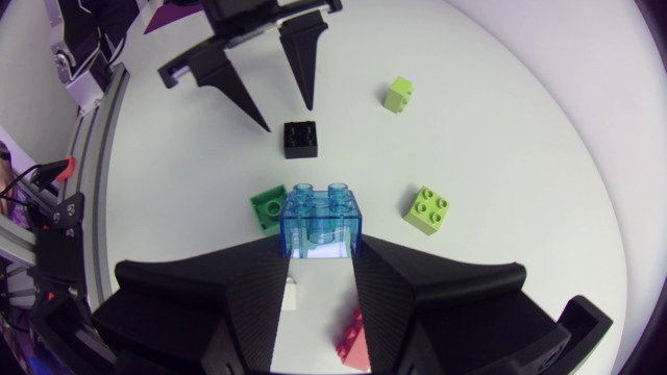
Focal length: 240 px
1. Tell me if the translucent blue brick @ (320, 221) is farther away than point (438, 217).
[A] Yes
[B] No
B
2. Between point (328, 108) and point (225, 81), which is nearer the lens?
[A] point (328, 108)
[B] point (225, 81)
B
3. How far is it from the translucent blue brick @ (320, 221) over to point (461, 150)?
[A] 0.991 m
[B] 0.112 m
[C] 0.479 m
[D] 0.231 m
D
